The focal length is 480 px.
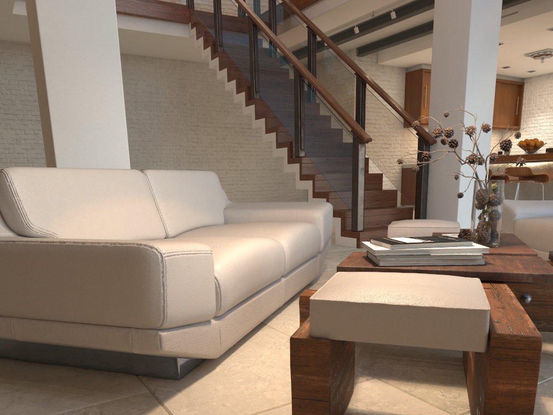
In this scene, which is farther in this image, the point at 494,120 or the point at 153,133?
the point at 494,120

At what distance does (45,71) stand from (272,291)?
1904 millimetres

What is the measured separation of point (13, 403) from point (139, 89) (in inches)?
325

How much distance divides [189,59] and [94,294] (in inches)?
339

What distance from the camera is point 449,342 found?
103cm

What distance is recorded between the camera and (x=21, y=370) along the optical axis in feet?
5.71

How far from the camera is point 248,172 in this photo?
1029cm

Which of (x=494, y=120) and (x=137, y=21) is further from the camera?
(x=494, y=120)

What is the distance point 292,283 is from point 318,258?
606 millimetres

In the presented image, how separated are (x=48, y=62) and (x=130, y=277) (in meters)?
2.13

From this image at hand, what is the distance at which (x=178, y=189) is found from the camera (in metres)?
2.88

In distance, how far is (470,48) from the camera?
489 cm

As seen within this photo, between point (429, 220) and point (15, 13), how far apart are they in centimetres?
639

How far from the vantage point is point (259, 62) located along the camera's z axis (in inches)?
250

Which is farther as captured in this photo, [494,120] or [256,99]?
[494,120]

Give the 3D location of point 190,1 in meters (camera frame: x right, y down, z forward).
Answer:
(-1.31, -3.08, 8.01)

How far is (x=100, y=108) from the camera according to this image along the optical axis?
10.3 ft

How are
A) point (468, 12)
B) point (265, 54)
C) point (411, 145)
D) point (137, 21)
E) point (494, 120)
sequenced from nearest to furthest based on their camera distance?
point (468, 12) < point (411, 145) < point (265, 54) < point (137, 21) < point (494, 120)

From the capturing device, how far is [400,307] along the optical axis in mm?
1060

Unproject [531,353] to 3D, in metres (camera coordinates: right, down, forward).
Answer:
(0.54, 0.30, 0.97)

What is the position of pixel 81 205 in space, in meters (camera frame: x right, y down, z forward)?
(-0.83, -0.01, 2.08)

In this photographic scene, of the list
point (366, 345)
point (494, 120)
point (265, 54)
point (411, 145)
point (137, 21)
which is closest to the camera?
point (366, 345)

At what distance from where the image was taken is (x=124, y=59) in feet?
29.4
